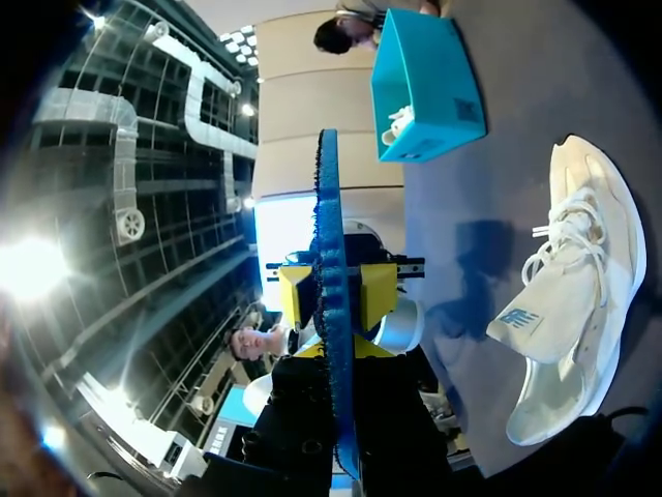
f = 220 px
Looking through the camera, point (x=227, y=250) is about 632.2 cm away.
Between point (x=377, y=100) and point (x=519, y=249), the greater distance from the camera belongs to point (x=377, y=100).
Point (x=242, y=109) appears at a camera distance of 515.1 cm.
